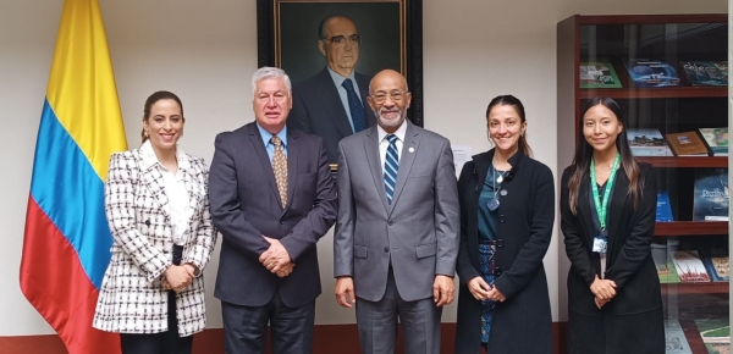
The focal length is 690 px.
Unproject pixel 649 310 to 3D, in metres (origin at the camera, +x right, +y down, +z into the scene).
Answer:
(1.12, 0.53, 2.73)

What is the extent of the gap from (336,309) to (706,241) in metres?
2.07

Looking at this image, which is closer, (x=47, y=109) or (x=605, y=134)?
(x=605, y=134)

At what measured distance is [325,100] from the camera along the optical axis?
378 cm

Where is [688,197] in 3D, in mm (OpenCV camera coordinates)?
(1761, 110, 3770)

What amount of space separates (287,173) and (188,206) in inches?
16.6

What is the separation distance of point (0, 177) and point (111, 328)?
4.87 feet

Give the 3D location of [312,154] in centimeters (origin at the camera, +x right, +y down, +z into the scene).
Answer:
(-23, -10, 294)

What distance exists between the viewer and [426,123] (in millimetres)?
3850

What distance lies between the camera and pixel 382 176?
2.80 meters

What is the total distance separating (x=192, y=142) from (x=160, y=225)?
1.11 meters

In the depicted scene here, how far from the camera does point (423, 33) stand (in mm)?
3836

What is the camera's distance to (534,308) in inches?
108

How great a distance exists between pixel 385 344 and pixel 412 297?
241 millimetres

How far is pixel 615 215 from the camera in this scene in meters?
2.74

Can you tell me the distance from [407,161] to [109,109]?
1.58 m

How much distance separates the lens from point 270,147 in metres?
2.92

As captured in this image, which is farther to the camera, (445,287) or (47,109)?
(47,109)

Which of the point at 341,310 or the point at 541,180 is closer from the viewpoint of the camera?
the point at 541,180

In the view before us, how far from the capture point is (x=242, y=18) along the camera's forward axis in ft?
12.3

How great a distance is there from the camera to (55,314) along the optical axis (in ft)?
11.1
